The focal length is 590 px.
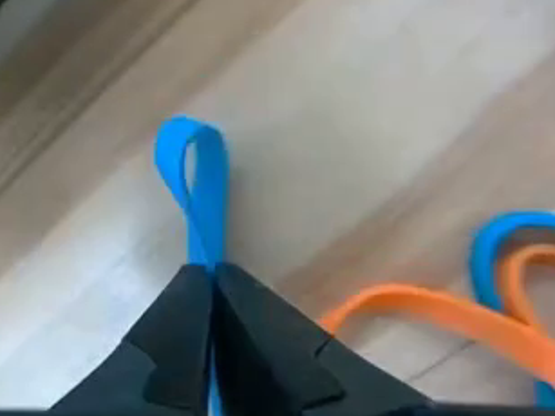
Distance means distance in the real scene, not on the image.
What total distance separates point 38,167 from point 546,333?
3.86 inches

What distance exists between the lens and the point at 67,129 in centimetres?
10.6

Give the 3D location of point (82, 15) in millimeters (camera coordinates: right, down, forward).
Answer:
(-35, -35, 101)

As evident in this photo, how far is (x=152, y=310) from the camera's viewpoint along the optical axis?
8.2 cm

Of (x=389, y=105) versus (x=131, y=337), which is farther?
(x=389, y=105)

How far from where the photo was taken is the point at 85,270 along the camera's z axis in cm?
11.3

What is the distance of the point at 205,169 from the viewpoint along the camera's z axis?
10.6 cm

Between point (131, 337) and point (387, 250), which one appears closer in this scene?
point (131, 337)

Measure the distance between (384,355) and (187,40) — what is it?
0.228 feet

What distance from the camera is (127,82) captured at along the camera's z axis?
10.4cm

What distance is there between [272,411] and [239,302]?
21 mm

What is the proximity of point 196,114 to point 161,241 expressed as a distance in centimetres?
2.5

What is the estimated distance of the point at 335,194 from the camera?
0.362 feet

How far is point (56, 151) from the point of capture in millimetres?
107

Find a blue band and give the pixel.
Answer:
(194,187)

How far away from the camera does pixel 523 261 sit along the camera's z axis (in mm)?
111

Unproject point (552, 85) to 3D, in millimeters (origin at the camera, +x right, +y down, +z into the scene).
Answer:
(44, -20, 107)
